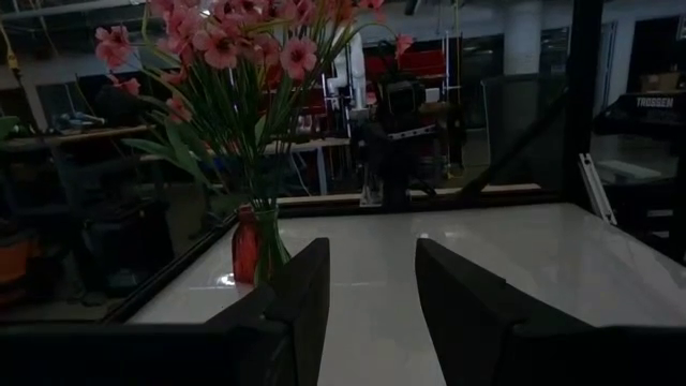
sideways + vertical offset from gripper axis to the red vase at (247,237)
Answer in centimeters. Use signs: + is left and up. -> [+14.8, -16.3]
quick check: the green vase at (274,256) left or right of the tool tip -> left
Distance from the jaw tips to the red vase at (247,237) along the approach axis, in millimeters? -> 336
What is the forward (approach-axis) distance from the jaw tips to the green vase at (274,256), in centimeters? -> 28.0
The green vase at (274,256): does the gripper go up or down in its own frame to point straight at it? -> down
